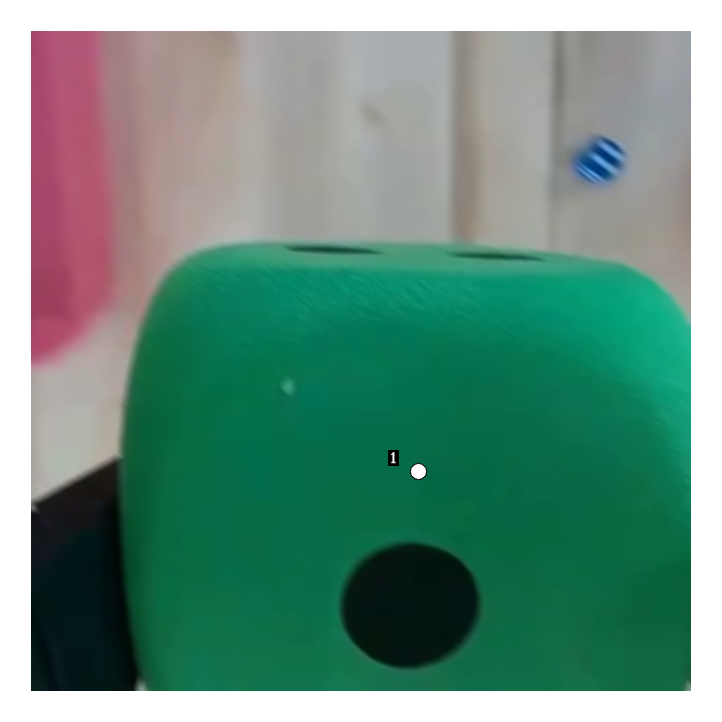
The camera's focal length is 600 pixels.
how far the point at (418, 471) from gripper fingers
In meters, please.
approx. 0.042 m
